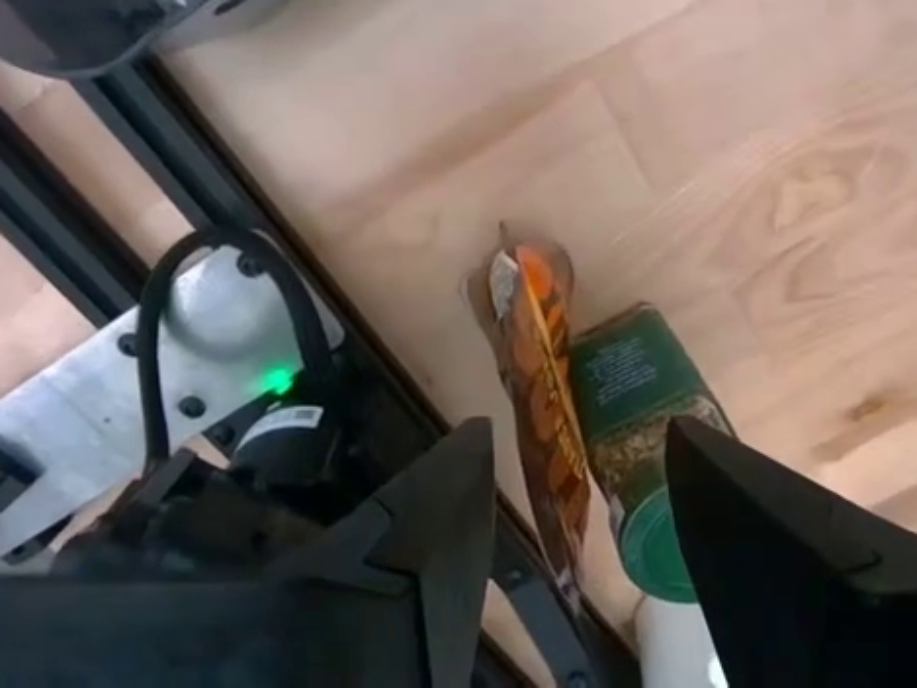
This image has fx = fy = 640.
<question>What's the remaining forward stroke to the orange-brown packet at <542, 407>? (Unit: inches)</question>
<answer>1.7</answer>
